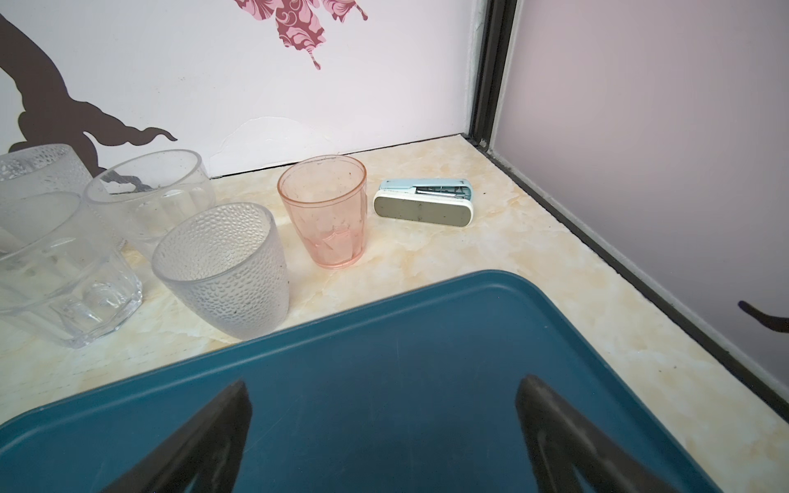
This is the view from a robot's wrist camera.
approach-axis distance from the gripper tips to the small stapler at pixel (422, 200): 22 cm
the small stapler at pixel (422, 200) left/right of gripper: Right
